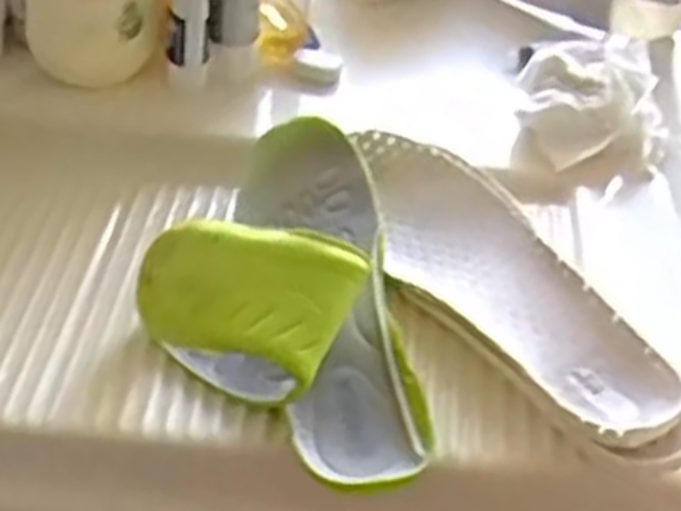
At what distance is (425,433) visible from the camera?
47.9 centimetres

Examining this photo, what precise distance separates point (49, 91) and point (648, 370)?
394 mm

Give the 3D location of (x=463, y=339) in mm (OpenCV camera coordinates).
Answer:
(59, 40, 529)

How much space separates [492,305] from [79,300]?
20.6 cm

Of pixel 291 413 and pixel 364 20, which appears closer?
pixel 291 413

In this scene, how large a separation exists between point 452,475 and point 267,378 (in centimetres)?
9.2

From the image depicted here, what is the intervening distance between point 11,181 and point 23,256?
7.4 cm

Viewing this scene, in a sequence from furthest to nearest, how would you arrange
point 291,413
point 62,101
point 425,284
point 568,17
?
point 568,17, point 62,101, point 425,284, point 291,413

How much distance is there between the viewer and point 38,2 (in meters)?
0.633

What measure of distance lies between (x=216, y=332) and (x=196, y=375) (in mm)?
44

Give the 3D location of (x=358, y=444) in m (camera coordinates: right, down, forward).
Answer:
(0.008, 0.081, 0.478)

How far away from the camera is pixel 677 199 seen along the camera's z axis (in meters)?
0.631

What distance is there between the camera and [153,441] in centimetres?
48.9

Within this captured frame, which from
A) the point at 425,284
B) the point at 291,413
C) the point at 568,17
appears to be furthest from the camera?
the point at 568,17

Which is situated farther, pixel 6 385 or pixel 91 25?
pixel 91 25

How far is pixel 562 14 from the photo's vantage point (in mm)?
771

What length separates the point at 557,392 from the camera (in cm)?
49.4

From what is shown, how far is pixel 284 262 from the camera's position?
481 millimetres

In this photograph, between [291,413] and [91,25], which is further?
[91,25]

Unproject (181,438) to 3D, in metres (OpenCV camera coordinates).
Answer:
(-0.070, 0.080, 0.488)

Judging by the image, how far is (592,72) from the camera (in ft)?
2.174

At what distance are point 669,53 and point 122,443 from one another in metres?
0.457

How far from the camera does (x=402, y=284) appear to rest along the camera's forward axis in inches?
21.66
